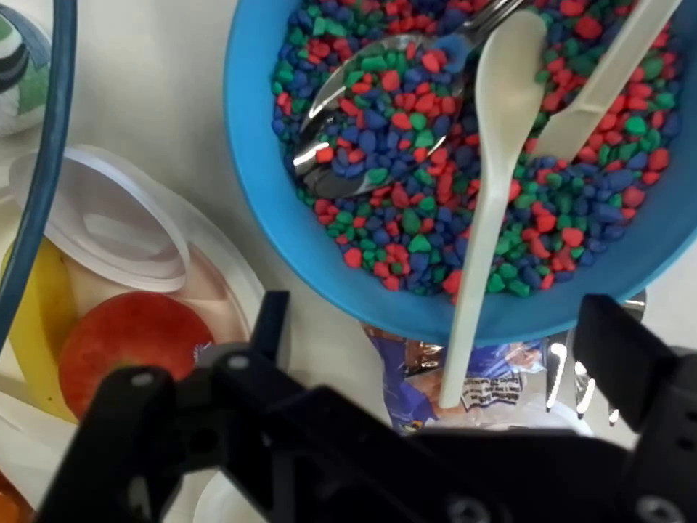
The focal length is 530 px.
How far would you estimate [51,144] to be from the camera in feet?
0.68

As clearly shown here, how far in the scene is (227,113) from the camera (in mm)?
193

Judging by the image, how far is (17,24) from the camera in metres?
0.24

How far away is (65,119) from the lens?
0.682ft

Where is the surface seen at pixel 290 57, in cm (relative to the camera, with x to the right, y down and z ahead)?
(-2.3, -7.9, 20.5)

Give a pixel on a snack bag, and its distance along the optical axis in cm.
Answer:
(401, 377), 24.8 cm

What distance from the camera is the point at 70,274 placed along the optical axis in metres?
0.29

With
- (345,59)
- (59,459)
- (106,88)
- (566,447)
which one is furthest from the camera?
(59,459)

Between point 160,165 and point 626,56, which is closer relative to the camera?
point 626,56

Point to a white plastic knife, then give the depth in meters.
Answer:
(599, 94), 0.190 meters

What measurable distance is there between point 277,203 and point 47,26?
15.9 cm

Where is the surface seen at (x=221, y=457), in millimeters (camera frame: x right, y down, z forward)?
(-28, 43, 115)

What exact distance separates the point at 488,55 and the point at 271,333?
0.405ft

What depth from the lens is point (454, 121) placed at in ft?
0.67

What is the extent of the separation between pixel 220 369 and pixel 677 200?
0.17 m

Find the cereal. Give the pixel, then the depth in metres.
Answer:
(417, 239), 0.216 metres

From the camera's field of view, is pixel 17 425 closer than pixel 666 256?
No

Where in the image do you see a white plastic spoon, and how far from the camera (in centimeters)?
[479,253], 19.9 centimeters

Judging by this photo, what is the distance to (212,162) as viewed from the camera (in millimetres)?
269

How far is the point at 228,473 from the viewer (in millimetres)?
115

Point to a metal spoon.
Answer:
(336,182)

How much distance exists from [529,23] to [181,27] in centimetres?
15.8
